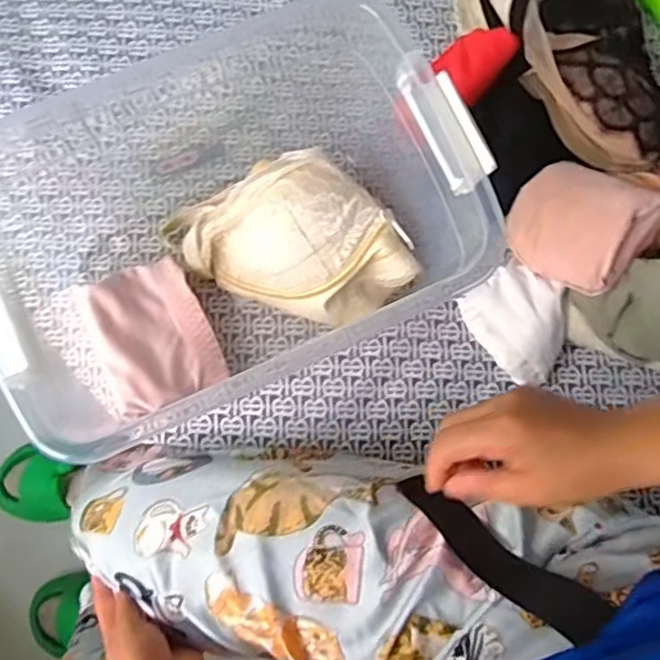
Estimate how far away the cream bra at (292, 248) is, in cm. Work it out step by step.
Edge pixels: (255, 163), (377, 310)
True size ≈ 16.6 cm
Apparent size = √((377 − 255)² + (310 − 163)²) = 191 px
Focal length ≈ 630 px
Distance from the camera = focal length × true size / apparent size = 630 × 16.6 / 191 = 54.8 cm
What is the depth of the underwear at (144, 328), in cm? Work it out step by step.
Edge pixels: (120, 270), (175, 402)
True size ≈ 12.4 cm
Apparent size = √((175 − 120)² + (402 − 270)²) = 143 px
Distance from the camera = focal length × true size / apparent size = 630 × 12.4 / 143 = 54.6 cm
